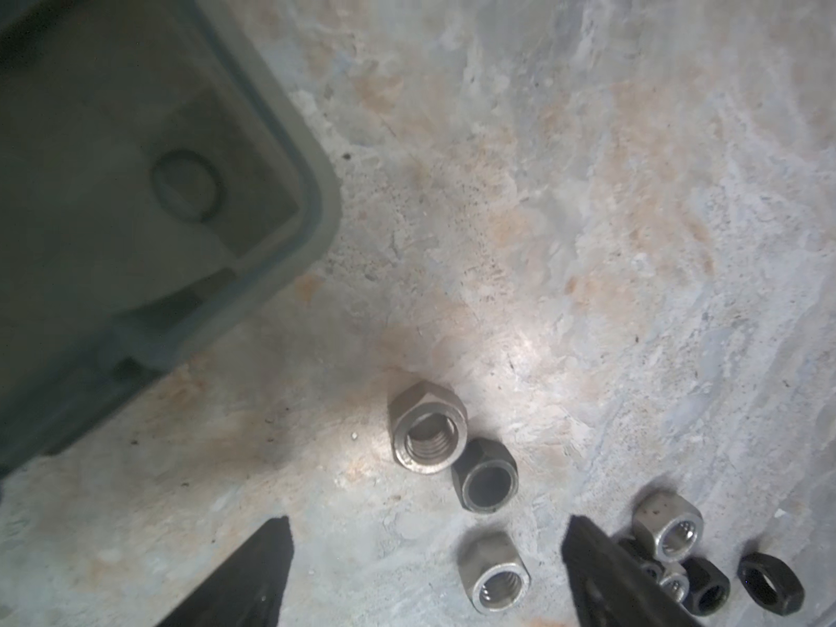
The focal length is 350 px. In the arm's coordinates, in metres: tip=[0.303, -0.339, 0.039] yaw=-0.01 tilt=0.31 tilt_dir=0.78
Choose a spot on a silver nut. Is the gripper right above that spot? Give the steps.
Silver nut: pixel (426, 410)
Where the gripper would land: (406, 468)
Gap right in the picture ≈ 0.005 m
Gap up in the picture ≈ 0.023 m
Picture right, in the arm's axes = (cos(yaw), sin(yaw)) = (cos(-0.01), sin(-0.01)) = (1.000, -0.010)
Picture up, in the arm's axes = (-sin(yaw), cos(yaw)) = (0.010, 1.000)
Move = gap right × picture right + gap up × picture up = 0.005 × (1.000, -0.010) + 0.023 × (0.010, 1.000) = (0.005, 0.023) m
Target = tip + move = (0.303, -0.339) + (0.005, 0.023) = (0.308, -0.316) m
Distance to move = √(0.005² + 0.023²) = 0.024 m
Lined up (within 0.02 m)? 0.024 ≥ 0.02, so no
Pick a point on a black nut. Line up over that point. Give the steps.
Black nut: pixel (770, 582)
Where the gripper would land: (406, 468)
Gap right in the picture ≈ 0.178 m
Gap up in the picture ≈ -0.080 m
Picture right, in the arm's axes = (cos(yaw), sin(yaw)) = (cos(-0.01), sin(-0.01)) = (1.000, -0.010)
Picture up, in the arm's axes = (-sin(yaw), cos(yaw)) = (0.010, 1.000)
Move = gap right × picture right + gap up × picture up = 0.178 × (1.000, -0.010) + (-0.080) × (0.010, 1.000) = (0.177, -0.082) m
Target = tip + move = (0.303, -0.339) + (0.177, -0.082) = (0.480, -0.421) m
Distance to move = √(0.177² + (-0.082)²) = 0.195 m
Lined up before moving (within 0.02 m)? 0.195 ≥ 0.02, so no
